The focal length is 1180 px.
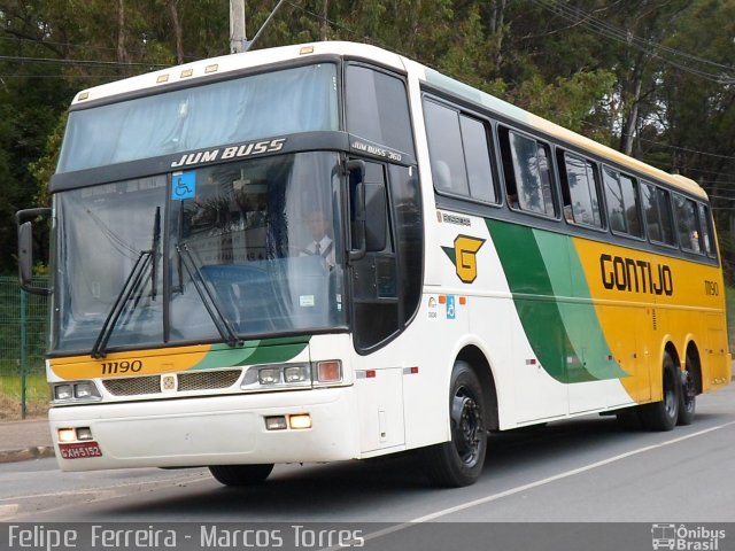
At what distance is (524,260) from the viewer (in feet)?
39.9

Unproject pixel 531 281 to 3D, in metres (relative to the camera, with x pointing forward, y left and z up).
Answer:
(12.30, -1.71, -0.07)

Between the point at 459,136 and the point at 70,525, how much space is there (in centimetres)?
500

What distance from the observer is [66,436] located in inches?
365

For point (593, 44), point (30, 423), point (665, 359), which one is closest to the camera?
point (665, 359)

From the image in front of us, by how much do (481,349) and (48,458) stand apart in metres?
7.85

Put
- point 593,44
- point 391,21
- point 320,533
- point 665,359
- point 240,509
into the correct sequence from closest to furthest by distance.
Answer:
point 320,533 → point 240,509 → point 665,359 → point 391,21 → point 593,44

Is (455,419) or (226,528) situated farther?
(455,419)

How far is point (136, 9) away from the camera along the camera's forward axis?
30375 millimetres

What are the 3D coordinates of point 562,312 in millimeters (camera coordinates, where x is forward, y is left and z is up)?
(13062, -2157, -414)

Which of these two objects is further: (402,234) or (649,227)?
(649,227)

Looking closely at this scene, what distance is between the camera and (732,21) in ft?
175

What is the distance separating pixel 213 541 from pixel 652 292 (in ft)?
31.9

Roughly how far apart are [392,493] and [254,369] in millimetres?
2291

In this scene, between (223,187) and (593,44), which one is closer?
(223,187)

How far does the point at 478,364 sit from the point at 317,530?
3275 mm

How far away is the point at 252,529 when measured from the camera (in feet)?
28.1

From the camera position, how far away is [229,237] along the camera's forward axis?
9.03m

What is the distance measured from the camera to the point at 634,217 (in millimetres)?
16125

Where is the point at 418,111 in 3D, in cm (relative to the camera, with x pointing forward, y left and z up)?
(1024, -44, 142)

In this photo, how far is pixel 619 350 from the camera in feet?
48.5

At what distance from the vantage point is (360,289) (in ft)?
29.4

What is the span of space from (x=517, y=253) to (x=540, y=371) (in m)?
1.27
